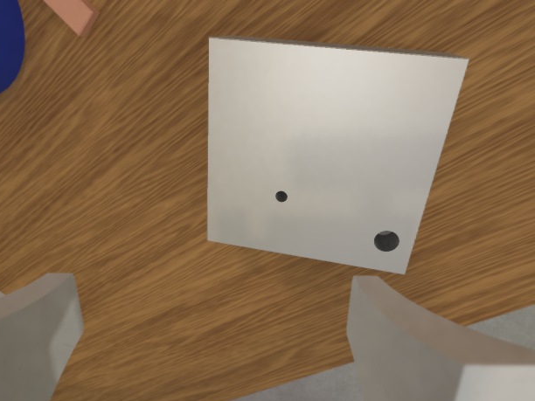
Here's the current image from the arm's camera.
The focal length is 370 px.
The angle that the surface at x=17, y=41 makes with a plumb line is 0°.
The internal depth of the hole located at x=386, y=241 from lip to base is 1.9 centimetres.
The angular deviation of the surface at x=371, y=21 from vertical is 90°.
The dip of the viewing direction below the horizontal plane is 63°.
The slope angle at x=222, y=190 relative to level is 0°.
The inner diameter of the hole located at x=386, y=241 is 1.3 centimetres.
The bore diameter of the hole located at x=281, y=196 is 0.7 centimetres.
